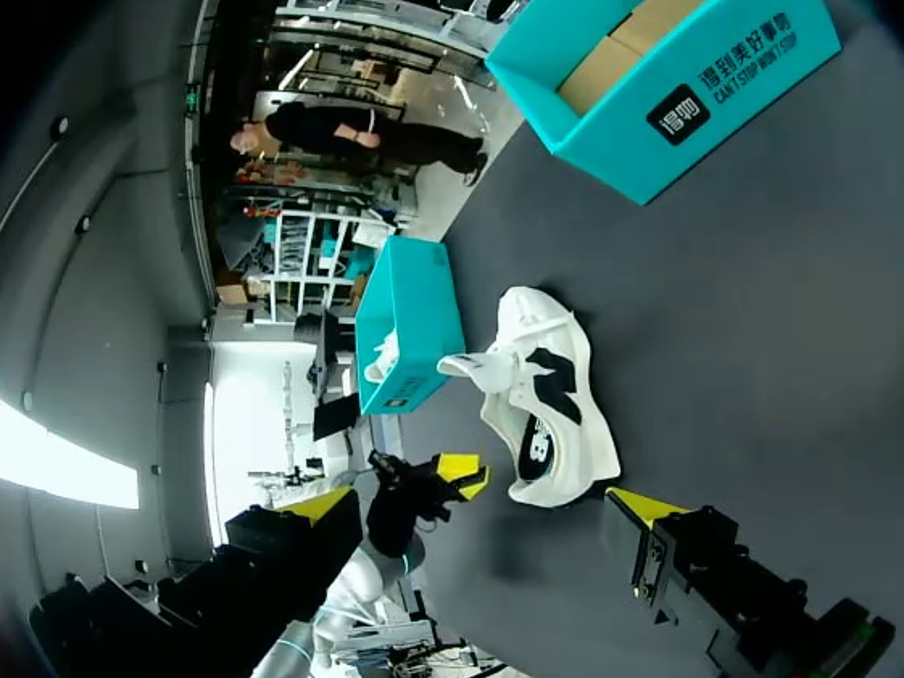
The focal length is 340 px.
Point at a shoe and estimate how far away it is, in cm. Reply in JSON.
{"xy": [530, 376], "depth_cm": 37.4}
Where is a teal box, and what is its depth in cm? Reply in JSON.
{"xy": [410, 295], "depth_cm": 64.0}
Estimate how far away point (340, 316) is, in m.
4.482
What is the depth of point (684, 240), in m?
0.283
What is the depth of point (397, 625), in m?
1.718
